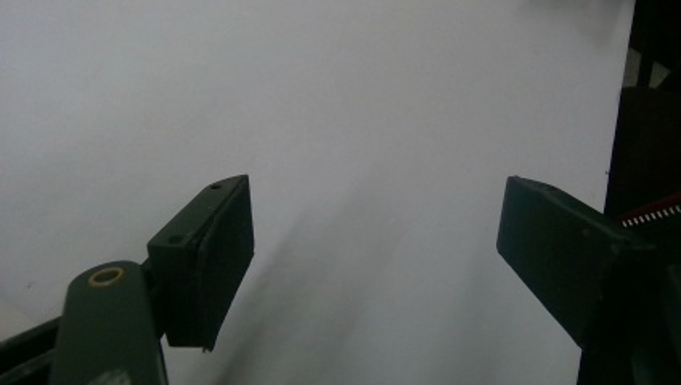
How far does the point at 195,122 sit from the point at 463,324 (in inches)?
5.52

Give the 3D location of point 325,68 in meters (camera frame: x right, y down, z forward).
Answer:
(-0.008, -0.065, 0.181)

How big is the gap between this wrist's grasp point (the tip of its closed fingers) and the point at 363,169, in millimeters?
48

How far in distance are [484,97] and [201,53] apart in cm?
15.1

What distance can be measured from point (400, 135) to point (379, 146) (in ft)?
0.044

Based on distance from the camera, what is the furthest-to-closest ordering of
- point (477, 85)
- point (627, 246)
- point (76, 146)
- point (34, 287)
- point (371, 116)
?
1. point (477, 85)
2. point (371, 116)
3. point (76, 146)
4. point (34, 287)
5. point (627, 246)

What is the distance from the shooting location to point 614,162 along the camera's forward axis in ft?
0.634

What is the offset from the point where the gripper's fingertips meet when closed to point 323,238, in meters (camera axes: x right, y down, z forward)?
(-0.017, 0.016, 0.029)

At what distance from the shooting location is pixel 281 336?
0.401 feet

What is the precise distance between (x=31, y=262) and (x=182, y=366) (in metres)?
0.064

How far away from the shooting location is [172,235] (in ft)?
0.220

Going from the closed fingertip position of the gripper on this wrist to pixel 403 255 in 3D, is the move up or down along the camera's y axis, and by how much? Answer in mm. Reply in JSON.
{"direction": "down", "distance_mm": 24}

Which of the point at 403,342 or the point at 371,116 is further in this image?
the point at 371,116

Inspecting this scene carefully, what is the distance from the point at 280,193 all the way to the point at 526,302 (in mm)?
111

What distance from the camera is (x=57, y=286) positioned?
0.117m

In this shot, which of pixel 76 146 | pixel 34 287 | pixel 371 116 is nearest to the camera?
pixel 34 287

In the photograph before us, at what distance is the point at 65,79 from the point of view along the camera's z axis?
5.98 inches

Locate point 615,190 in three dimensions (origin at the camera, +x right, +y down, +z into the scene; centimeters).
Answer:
(14.8, -0.1, 18.6)

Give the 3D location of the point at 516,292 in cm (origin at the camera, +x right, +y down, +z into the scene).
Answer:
(7.3, 4.2, 14.4)

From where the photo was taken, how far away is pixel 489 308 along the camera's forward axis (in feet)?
0.457

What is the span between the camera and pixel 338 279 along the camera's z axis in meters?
0.134

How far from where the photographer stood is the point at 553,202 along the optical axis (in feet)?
0.264

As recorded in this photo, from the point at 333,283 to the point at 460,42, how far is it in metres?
0.166

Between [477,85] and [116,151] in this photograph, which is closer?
[116,151]

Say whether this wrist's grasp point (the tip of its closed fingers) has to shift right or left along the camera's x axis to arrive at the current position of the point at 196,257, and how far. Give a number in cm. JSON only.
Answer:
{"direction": "left", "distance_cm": 3.7}

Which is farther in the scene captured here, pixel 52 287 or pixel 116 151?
pixel 116 151

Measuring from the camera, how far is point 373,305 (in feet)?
0.434
